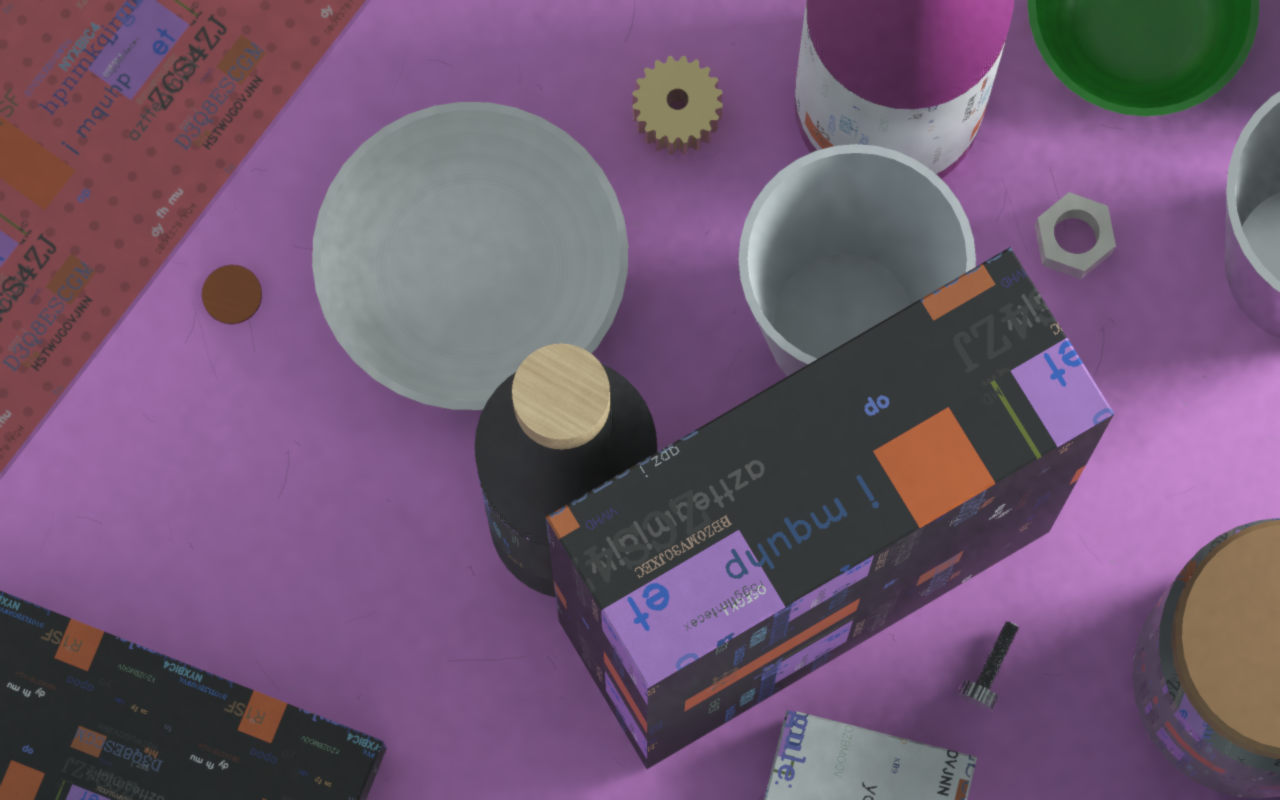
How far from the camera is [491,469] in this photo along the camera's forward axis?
145.2 centimetres

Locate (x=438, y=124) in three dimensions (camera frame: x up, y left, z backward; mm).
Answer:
(99, 72, -1608)

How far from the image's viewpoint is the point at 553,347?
1376 millimetres

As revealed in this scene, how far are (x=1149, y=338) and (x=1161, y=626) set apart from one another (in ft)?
0.485

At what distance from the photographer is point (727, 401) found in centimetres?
160.8

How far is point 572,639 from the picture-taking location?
61.98 inches

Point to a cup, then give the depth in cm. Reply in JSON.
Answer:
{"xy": [847, 247], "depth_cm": 160.7}

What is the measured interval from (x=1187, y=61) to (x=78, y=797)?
18.84 inches

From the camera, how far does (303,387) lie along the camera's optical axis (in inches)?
63.35

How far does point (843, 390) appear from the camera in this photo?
1.379 metres

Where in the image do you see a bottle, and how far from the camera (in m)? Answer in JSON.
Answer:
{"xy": [553, 449], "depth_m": 1.392}

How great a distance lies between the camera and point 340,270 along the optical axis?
160.2 centimetres

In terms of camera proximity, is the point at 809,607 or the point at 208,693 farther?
the point at 208,693

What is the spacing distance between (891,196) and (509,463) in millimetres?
194

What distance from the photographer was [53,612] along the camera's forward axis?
5.151 ft

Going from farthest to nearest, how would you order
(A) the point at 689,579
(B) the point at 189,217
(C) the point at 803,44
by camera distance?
1. (B) the point at 189,217
2. (C) the point at 803,44
3. (A) the point at 689,579

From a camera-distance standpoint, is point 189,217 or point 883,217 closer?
point 883,217

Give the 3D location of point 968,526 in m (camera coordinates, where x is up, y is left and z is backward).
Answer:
(-0.041, -0.106, -1.440)

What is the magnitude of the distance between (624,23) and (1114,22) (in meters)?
0.179
